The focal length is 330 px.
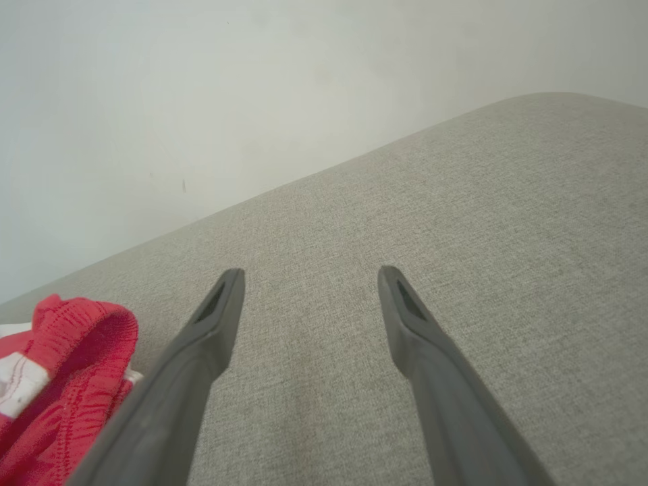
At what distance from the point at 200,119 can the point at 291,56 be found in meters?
0.156

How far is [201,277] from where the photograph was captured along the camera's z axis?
0.249 m

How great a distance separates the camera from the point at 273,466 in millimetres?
124

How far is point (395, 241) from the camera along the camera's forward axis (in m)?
0.213

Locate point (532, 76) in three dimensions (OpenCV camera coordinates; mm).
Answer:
(324, -257, 522)

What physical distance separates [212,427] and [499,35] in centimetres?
59.8

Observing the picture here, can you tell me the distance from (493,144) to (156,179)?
1.530ft

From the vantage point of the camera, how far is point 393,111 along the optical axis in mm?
521

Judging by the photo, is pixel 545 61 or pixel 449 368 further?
pixel 545 61

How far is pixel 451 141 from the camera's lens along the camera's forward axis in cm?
32.4

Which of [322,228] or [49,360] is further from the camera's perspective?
[322,228]

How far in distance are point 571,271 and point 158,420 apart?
18.0 centimetres

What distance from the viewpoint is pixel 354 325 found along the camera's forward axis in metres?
0.168

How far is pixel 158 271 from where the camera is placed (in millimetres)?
283

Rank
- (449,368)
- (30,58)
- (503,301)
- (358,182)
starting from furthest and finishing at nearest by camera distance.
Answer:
(30,58)
(358,182)
(503,301)
(449,368)

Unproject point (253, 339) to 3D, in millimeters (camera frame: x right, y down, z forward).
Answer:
(-39, 53, 179)

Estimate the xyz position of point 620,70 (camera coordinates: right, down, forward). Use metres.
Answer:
(0.480, -0.280, 0.533)

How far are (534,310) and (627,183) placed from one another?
122 millimetres

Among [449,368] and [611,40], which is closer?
[449,368]

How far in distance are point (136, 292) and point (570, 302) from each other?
28.8 cm

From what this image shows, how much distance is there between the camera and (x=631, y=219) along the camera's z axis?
6.75 inches

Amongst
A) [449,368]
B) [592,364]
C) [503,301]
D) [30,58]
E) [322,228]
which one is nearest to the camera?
[449,368]

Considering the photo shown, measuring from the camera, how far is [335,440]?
12.5 cm
